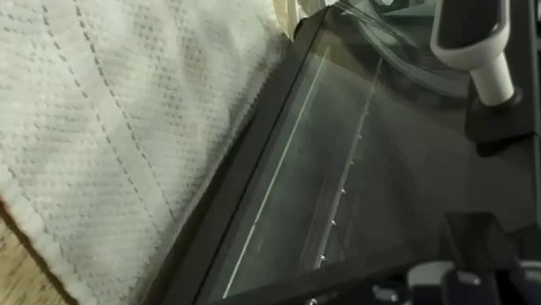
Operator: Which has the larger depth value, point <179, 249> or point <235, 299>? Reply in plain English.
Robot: In terms of distance to the camera, between point <179, 249> and point <235, 299> the larger belongs to point <179, 249>.
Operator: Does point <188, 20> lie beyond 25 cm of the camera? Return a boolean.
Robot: true
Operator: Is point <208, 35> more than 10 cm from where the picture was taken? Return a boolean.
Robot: true
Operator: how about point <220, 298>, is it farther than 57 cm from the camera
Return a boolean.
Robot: false
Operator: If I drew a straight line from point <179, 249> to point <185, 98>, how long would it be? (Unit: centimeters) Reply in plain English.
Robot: A string stretched from point <179, 249> to point <185, 98> would measure 8.0 cm.
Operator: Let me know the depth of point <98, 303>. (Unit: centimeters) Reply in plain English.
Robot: Point <98, 303> has a depth from the camera of 25.8 cm.
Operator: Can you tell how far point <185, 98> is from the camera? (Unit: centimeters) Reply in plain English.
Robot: Looking through the camera, point <185, 98> is about 32.9 cm away.
